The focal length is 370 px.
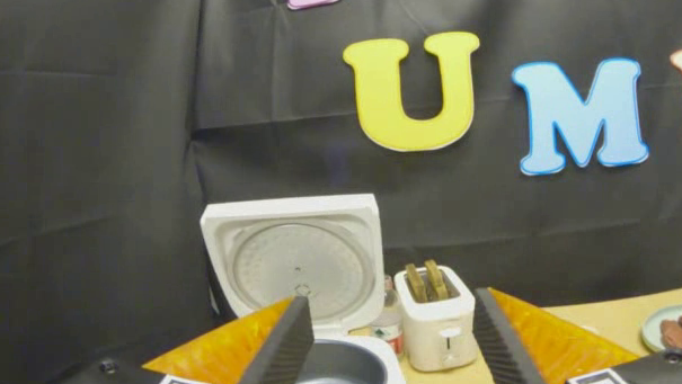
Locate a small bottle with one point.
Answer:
(389, 316)

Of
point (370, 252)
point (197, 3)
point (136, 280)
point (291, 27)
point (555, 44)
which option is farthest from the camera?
point (197, 3)

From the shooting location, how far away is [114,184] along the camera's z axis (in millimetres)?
827

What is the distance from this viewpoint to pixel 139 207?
0.905 meters

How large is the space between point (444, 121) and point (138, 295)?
0.992 metres

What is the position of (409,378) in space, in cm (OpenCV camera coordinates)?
(11.8, 42.7, 61.8)

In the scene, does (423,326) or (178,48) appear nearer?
(423,326)

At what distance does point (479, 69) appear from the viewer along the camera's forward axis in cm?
81.0

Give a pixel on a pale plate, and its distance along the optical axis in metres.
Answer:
[654,331], 0.455 metres

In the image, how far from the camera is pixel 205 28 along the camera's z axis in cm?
107.7

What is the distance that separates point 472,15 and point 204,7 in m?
0.932

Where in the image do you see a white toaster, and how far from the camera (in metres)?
[435, 320], 0.587 metres

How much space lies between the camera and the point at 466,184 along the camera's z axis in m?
0.873

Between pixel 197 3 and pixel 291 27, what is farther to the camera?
pixel 197 3

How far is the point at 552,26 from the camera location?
713 mm

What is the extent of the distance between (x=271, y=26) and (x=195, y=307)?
1042mm

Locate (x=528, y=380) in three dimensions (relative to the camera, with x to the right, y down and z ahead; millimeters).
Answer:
(49, 64, 79)

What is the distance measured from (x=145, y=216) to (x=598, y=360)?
3.464 ft

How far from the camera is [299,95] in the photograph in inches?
38.83

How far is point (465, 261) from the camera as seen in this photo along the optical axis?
2.975 ft
